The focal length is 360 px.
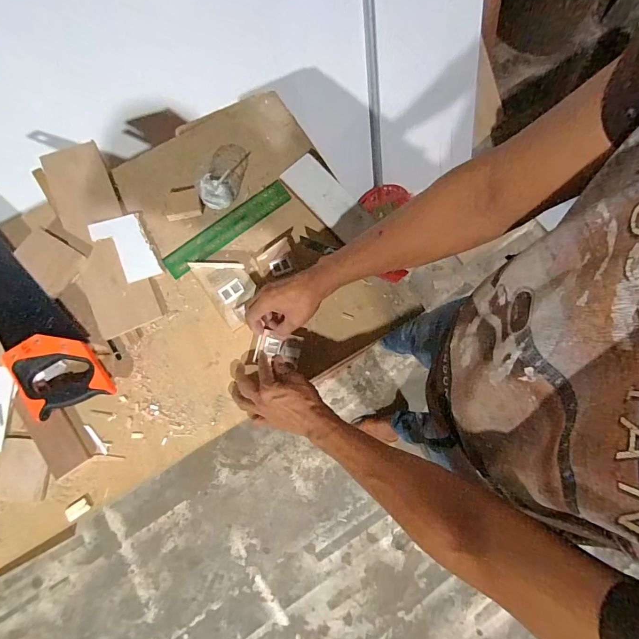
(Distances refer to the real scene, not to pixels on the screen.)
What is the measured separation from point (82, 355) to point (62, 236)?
0.808 ft

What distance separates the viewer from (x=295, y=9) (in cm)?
123.6

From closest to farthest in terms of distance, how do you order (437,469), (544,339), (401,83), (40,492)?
(544,339), (437,469), (40,492), (401,83)

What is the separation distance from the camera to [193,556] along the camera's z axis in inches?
49.89

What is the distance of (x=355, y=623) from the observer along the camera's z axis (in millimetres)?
1255

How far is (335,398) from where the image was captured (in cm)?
140.6

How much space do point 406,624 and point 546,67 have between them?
98.85 inches

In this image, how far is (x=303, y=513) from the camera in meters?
1.32

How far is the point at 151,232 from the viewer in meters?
0.66

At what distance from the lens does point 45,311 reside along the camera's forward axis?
592 millimetres

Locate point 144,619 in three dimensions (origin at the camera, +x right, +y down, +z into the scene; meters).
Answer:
(-0.603, 1.030, 1.207)

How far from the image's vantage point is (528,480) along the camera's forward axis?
0.29m

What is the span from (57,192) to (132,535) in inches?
47.50

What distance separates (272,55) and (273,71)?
6.0 centimetres

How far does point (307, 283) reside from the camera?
513 mm

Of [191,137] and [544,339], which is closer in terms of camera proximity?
[544,339]

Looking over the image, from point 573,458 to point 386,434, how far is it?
1.16 meters

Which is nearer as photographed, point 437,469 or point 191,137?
point 437,469

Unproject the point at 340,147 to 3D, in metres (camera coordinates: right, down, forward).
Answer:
(0.075, -0.673, 1.436)

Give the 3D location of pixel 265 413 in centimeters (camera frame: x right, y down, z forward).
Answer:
(-8.1, 13.9, 53.3)

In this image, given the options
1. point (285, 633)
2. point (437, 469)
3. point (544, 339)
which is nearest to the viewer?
point (544, 339)

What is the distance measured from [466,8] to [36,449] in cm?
172.2

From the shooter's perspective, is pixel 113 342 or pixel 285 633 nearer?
pixel 113 342
